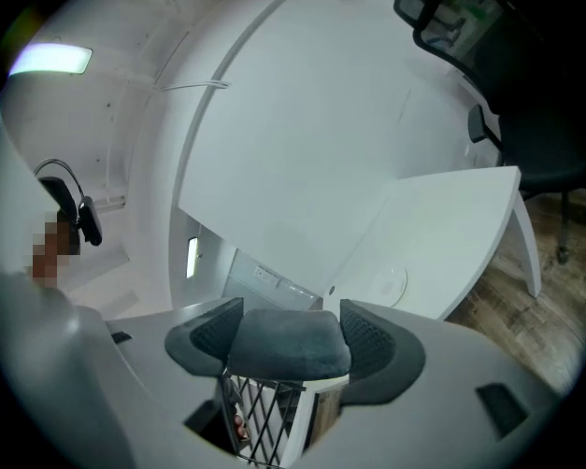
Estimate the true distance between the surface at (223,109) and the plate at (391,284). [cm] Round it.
136 centimeters

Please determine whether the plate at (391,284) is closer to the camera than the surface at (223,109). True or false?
true

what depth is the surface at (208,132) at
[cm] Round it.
81 centimeters

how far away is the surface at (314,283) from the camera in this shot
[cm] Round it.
95 centimeters

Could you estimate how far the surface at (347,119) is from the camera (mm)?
621 millimeters

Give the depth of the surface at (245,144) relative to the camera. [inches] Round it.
31 inches

